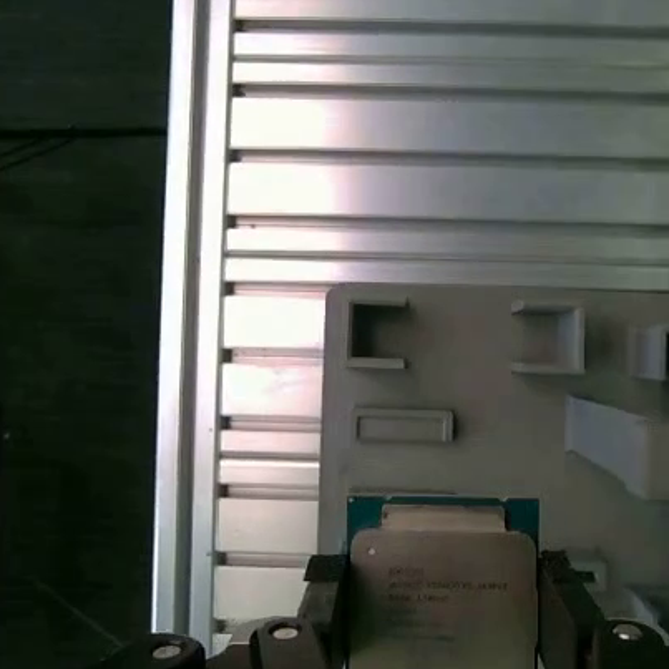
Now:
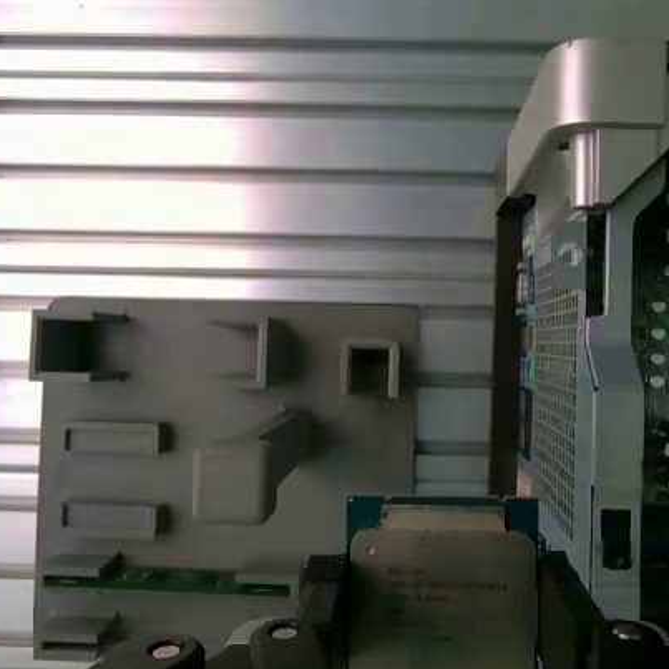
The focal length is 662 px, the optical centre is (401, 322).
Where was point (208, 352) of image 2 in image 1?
[493, 339]
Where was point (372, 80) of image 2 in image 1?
[648, 69]
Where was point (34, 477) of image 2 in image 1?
[314, 465]
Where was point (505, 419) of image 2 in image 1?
out of view
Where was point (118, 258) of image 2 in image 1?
[395, 244]
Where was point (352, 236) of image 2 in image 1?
[631, 224]
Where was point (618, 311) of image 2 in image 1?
out of view
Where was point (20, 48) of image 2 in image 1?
[292, 33]
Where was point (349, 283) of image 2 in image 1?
[629, 270]
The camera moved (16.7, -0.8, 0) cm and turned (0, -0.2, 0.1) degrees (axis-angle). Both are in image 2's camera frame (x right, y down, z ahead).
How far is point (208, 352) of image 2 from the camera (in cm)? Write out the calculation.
In image 1: (493, 339)
Lens distortion: small
Corrected for the turn = (493, 339) rotated by (0, 0.2, -0.1) degrees = (495, 339)
Disparity in x = 495 - 208 = 287 px
Pixels from centre = 495 - 401 = 94 px
Depth = (focal length * move right - pixels from centre * move ahead) / disparity = (662 * 16.7 - 94 * 0) / 287 = (11055.4 - 0) / 287 = 11055.4 / 287 = 38.5 cm
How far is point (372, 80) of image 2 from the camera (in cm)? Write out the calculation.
In image 1: (648, 69)
Lens distortion: small
Corrected for the turn = (648, 69) rotated by (0, 0.2, -0.1) degrees = (650, 68)
Disparity in x = 650 - 372 = 278 px
Pixels from centre = 650 - 401 = 249 px
Depth = (focal length * move right - pixels from centre * move ahead) / disparity = (662 * 16.7 - 249 * 0) / 278 = (11055.4 - 0) / 278 = 11055.4 / 278 = 39.8 cm
